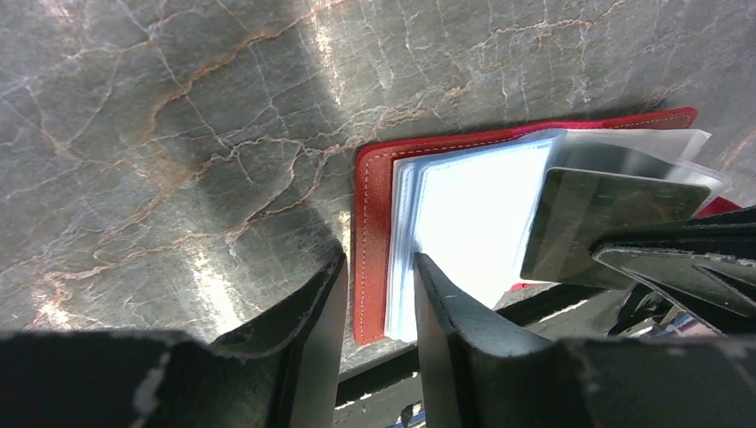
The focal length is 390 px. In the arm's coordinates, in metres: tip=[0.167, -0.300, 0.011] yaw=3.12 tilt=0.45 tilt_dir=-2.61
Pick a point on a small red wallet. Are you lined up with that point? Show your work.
Small red wallet: at (373, 171)
Going straight down, the gripper lands at: (374, 256)
Gap right in the picture ≈ 0.000 m
Gap up in the picture ≈ 0.038 m
Picture right, in the arm's axes = (cos(yaw), sin(yaw)) = (cos(3.12), sin(3.12)) = (-1.000, 0.022)
Picture up, in the arm's axes = (-sin(yaw), cos(yaw)) = (-0.022, -1.000)
Move = gap right × picture right + gap up × picture up = 0.000 × (-1.000, 0.022) + 0.038 × (-0.022, -1.000) = (-0.001, -0.038) m
Goal = tip + move = (0.167, -0.300) + (-0.001, -0.038) = (0.166, -0.338) m
Distance to move = √((-0.001)² + (-0.038)²) = 0.038 m
Lined up (within 0.02 m)? 0.038 ≥ 0.02, so no
